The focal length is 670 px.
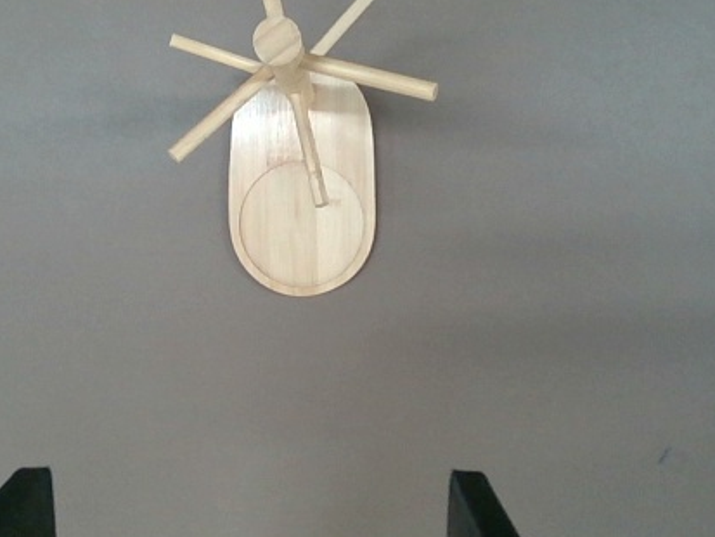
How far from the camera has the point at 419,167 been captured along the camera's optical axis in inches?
25.19

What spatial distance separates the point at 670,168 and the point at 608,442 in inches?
10.67

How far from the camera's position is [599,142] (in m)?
0.644

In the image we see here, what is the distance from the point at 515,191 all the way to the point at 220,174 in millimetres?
279

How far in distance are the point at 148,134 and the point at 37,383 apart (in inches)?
10.97

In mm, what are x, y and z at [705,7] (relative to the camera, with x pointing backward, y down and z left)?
(-629, -235, -312)

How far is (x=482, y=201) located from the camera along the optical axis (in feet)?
2.124

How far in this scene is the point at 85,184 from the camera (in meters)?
0.628

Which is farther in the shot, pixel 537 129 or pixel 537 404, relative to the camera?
pixel 537 404

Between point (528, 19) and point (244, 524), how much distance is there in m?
0.565

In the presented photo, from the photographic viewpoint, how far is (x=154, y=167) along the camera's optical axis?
0.629m

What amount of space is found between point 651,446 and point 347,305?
33.2 cm

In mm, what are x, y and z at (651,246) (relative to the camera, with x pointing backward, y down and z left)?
(-661, -21, -276)

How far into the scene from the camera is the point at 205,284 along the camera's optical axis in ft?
2.128

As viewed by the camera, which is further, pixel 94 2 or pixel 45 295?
pixel 45 295

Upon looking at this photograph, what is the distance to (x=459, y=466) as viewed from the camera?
2.256ft

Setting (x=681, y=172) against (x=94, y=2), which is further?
(x=681, y=172)

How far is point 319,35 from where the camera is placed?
0.617 metres

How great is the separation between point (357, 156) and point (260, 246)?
0.408ft

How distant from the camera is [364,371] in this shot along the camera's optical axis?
668 millimetres

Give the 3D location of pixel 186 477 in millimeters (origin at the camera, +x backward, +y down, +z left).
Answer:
(-679, 214, 177)
